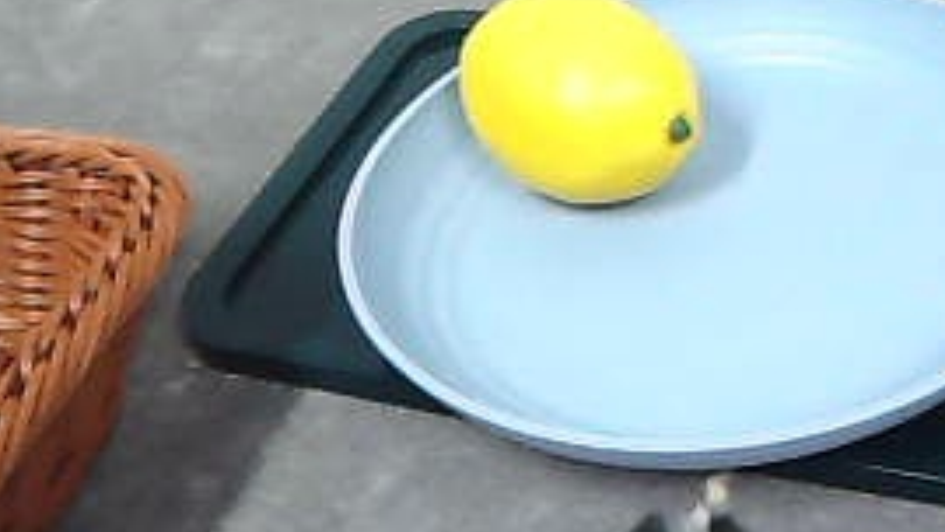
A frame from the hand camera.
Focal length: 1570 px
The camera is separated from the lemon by 40.8 cm.
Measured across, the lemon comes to 6.5 cm.
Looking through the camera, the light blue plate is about 42.4 cm away.
